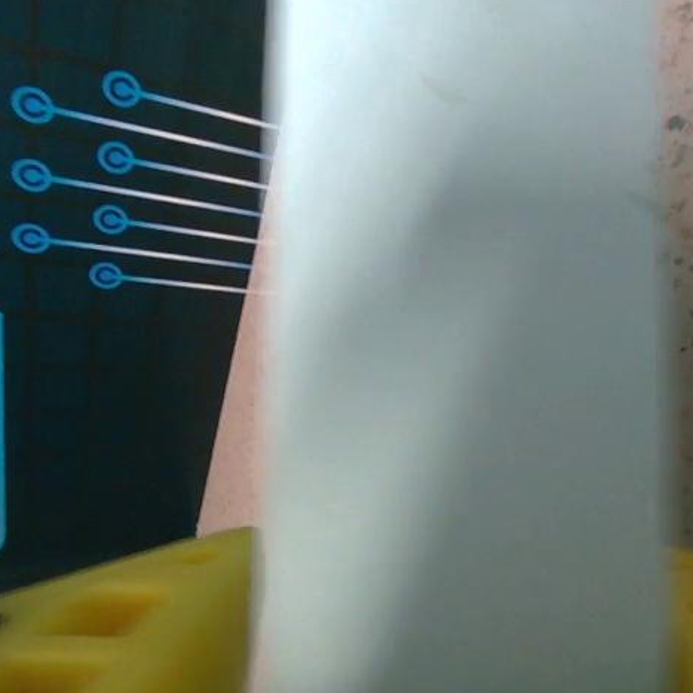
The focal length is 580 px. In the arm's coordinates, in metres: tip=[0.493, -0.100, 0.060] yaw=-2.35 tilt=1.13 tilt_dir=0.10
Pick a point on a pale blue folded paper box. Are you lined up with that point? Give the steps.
Pale blue folded paper box: pixel (465, 365)
Where the gripper would land if lowered straight down: (631, 533)
Gap right in the picture ~ 0.027 m (measured in the arm's xy plane; from this camera angle, the point appears left of the landing spot)
Gap up in the picture ~ 0.028 m
Picture right, in the arm's axes = (cos(yaw), sin(yaw)) = (cos(-2.35), sin(-2.35)) = (-0.703, -0.711)
Picture up, in the arm's axes = (-sin(yaw), cos(yaw)) = (0.711, -0.703)
Move = gap right * picture right + gap up * picture up = 0.027 * (-0.703, -0.711) + 0.028 * (0.711, -0.703) = (0.001, -0.039) m
New position = tip + move = (0.493, -0.100) + (0.001, -0.039) = (0.494, -0.139) m
Distance to move = sqrt(0.001**2 + (-0.039)**2) = 0.039 m
Lined up (within 0.02 m)? 0.039 >= 0.02, so no
